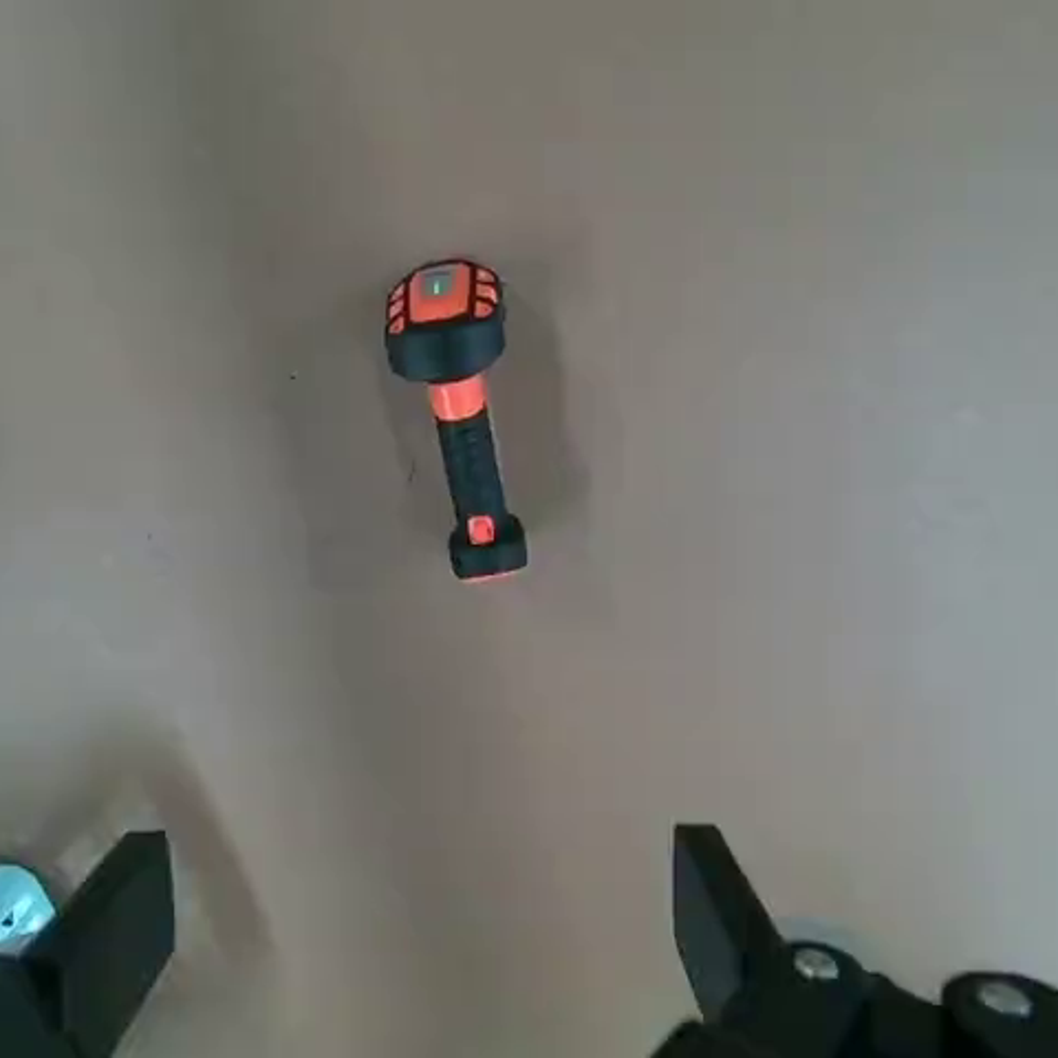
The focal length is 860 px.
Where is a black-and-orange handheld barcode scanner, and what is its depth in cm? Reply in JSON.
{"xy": [446, 307], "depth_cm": 48.5}
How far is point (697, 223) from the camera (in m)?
0.531
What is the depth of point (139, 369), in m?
0.573
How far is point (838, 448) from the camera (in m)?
0.559
